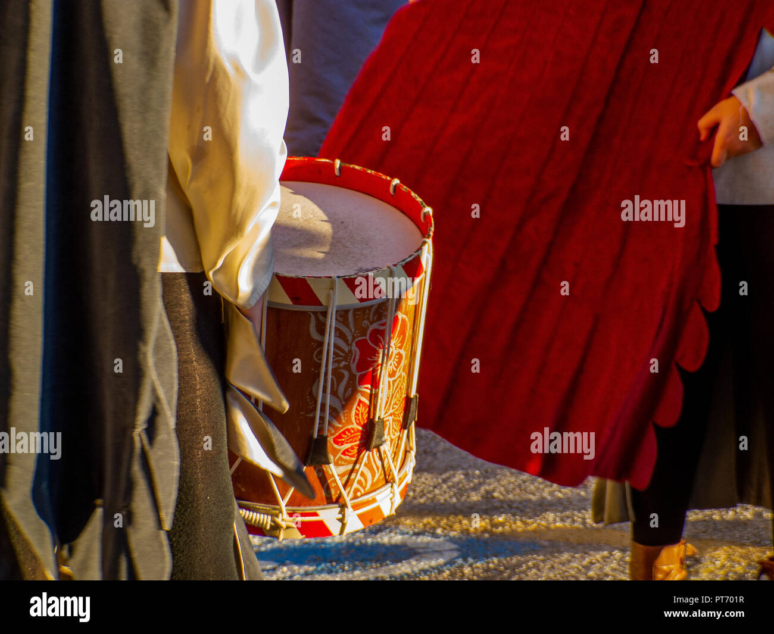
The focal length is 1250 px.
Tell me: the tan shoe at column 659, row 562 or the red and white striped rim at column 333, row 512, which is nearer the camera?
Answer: The red and white striped rim
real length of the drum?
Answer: Around 0.52 meters
